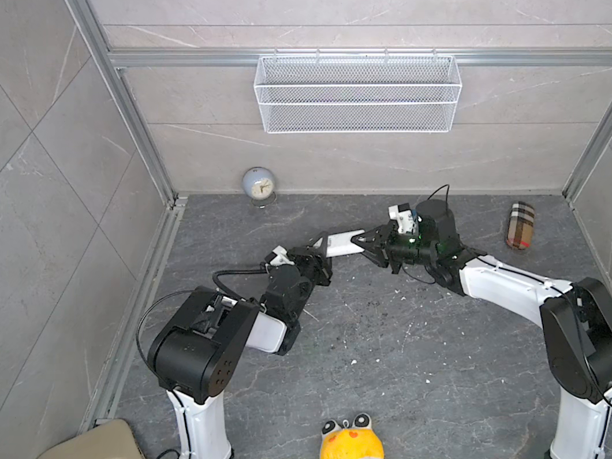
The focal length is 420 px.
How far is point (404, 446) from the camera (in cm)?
80.7
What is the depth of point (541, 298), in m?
0.55
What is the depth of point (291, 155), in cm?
117.1
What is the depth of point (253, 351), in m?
0.93
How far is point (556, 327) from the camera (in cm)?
51.3
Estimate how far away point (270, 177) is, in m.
1.18
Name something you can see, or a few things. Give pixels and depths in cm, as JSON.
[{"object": "plaid cylindrical can", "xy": [519, 232], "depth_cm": 109.8}, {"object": "yellow frog plush toy", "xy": [351, 454], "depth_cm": 72.3}, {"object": "white wire mesh basket", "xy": [295, 99], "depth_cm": 90.0}, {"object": "small round clock", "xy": [258, 182], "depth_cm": 115.6}]
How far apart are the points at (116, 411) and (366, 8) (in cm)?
96.5
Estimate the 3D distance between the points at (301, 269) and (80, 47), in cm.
65.1
